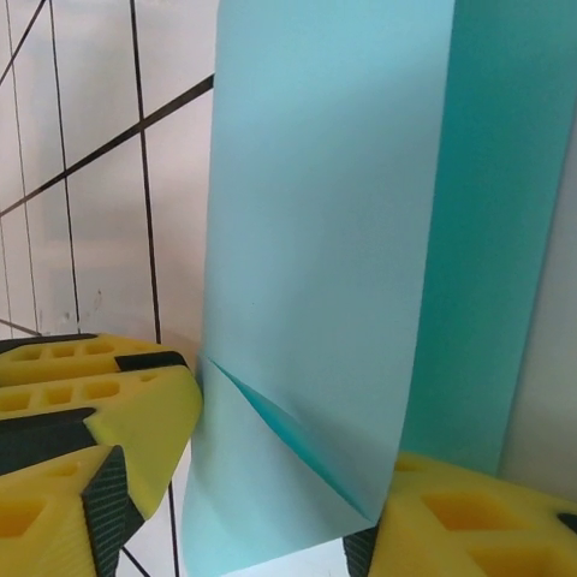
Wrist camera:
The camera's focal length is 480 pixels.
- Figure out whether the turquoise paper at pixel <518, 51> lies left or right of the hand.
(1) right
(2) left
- (1)
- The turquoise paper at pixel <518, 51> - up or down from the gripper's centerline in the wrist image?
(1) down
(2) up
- (2)
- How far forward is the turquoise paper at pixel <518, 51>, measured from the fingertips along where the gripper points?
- 1.5 cm
